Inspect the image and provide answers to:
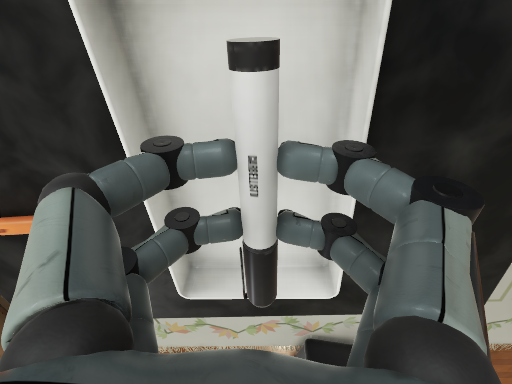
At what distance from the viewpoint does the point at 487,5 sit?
5.62 inches

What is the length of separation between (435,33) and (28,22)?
0.236 meters

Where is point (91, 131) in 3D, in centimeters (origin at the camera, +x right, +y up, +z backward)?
(-12.0, 4.4, -19.3)

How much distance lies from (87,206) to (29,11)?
0.163m

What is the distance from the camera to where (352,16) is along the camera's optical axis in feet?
0.476

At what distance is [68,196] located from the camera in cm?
6.9

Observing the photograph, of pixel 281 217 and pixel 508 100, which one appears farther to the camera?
pixel 508 100

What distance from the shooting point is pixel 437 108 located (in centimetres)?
17.4

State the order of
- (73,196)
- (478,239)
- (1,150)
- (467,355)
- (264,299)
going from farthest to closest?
(478,239) → (1,150) → (264,299) → (73,196) → (467,355)

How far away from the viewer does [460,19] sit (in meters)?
0.147

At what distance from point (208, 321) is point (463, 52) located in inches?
45.83

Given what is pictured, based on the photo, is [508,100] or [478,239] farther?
[478,239]

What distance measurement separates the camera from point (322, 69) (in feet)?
0.528

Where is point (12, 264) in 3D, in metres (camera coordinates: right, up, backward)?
(-0.260, -0.077, -0.283)

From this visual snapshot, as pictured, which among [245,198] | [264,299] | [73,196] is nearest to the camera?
[73,196]

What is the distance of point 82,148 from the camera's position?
0.201 metres

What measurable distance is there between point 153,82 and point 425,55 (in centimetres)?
16.7

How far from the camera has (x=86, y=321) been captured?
0.140ft

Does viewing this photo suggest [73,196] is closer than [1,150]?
Yes

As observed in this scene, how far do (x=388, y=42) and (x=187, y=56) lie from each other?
0.119 meters

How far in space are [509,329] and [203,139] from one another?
145.1cm

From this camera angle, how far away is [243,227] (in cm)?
12.4

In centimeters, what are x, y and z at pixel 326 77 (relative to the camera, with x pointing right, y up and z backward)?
(4.3, 7.1, -16.3)
